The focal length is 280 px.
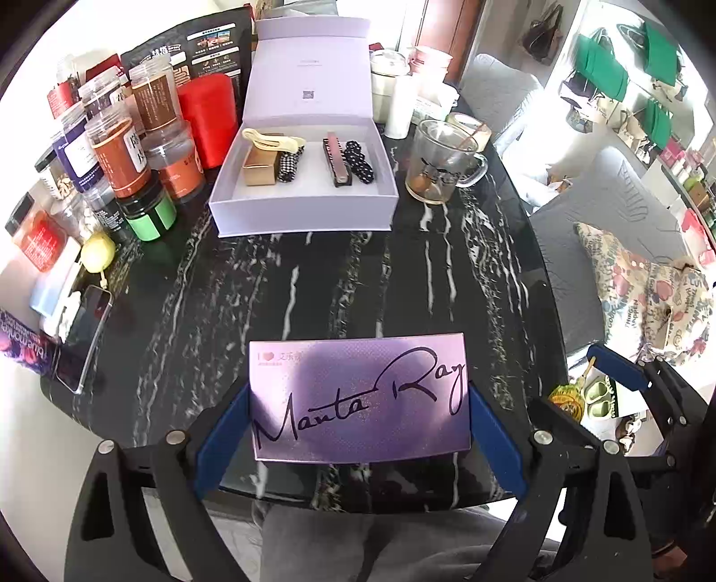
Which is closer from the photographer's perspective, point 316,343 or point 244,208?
point 316,343

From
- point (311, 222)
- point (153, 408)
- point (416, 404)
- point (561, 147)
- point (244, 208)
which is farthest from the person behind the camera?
point (561, 147)

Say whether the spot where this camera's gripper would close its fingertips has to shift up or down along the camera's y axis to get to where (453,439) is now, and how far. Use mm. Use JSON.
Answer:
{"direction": "down", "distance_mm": 21}

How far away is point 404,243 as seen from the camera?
0.342 m

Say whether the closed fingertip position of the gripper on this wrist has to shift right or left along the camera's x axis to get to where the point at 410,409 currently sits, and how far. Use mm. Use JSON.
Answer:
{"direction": "right", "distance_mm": 21}

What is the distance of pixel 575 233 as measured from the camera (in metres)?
0.442

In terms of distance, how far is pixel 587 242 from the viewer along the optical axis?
35.0 centimetres

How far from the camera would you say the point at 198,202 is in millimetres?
342

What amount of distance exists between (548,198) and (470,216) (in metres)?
1.617

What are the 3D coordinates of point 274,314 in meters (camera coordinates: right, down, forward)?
(-0.086, 0.012, 0.278)

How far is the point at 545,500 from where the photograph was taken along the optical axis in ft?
0.138

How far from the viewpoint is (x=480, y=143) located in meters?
0.476

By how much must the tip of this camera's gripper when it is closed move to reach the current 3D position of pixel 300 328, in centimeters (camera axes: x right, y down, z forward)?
(-5.7, -0.9, 14.5)

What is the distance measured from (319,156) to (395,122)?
171mm

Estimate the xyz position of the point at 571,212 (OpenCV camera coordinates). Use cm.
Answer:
(48.6, -20.5, 45.8)

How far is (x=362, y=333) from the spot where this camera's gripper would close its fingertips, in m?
0.150

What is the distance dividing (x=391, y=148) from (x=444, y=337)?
0.455 meters

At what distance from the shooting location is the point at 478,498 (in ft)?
0.688

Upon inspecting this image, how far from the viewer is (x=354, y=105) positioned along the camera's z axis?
383mm

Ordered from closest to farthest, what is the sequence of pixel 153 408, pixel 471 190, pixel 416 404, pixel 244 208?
pixel 416 404
pixel 153 408
pixel 244 208
pixel 471 190

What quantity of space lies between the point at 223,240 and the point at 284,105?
264 mm

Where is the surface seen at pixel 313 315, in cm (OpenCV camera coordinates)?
(-4.5, 1.3, 28.3)

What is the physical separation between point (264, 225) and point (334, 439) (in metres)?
0.282

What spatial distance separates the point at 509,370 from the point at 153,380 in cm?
39.9

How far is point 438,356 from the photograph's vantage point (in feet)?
0.346

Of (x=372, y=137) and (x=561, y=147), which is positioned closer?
(x=372, y=137)

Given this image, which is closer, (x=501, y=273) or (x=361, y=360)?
(x=361, y=360)
